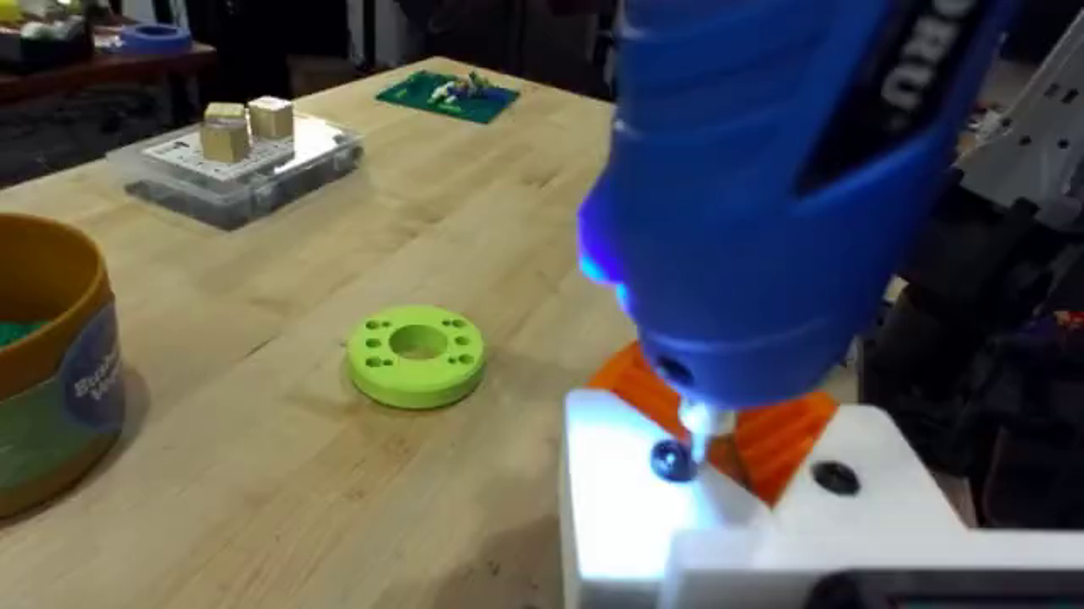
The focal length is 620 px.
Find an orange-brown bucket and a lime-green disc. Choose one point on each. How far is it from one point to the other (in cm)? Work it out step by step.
Orange-brown bucket: at (41, 381), depth ~ 26.9 cm
Lime-green disc: at (415, 352), depth ~ 41.8 cm
Gap across the image ~ 13.4 cm
Depth gap = 41.8 - 26.9 = 14.9 cm
Straight-line distance = sqrt(gap across the image**2 + depth gap**2) = sqrt(13.4**2 + 14.9**2) = 20.0 cm
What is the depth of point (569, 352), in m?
0.450
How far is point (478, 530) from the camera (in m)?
0.319
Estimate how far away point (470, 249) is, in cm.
55.1
